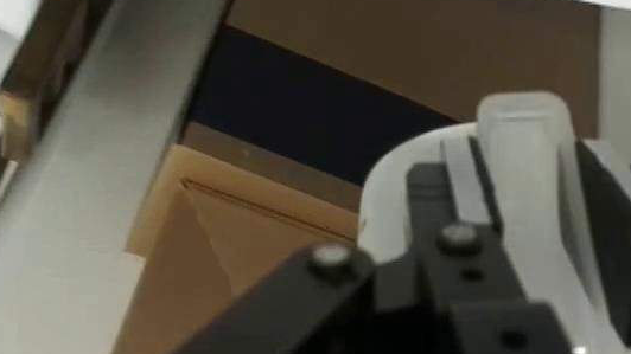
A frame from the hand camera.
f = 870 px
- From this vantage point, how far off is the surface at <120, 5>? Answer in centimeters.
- It's about 148.5 centimeters away.
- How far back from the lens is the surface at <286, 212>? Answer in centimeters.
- About 106.7 centimeters.
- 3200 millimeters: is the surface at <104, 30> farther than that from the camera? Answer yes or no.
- No
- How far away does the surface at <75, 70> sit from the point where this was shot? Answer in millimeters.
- Close to 1250 millimeters.
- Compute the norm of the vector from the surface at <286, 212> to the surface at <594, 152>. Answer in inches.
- I get 35.9 inches.
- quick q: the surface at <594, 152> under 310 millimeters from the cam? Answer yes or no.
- Yes
